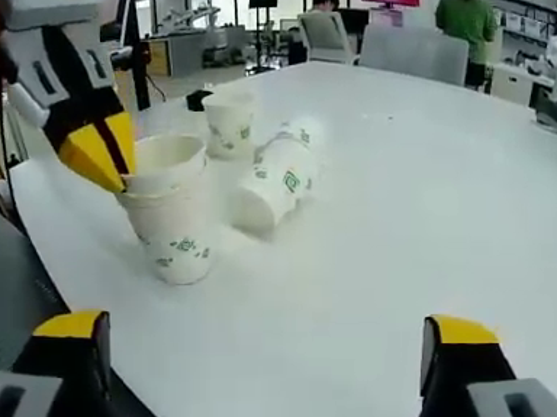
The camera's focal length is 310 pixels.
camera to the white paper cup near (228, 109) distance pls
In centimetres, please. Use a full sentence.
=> The white paper cup near (228, 109) sits 39.7 centimetres from the camera.
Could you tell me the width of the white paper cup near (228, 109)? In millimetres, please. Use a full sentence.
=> Side to side, the width of the white paper cup near (228, 109) is about 58 millimetres.
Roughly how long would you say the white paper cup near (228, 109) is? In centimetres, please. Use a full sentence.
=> Based on the photo, the length of the white paper cup near (228, 109) is estimated at 9.9 centimetres.
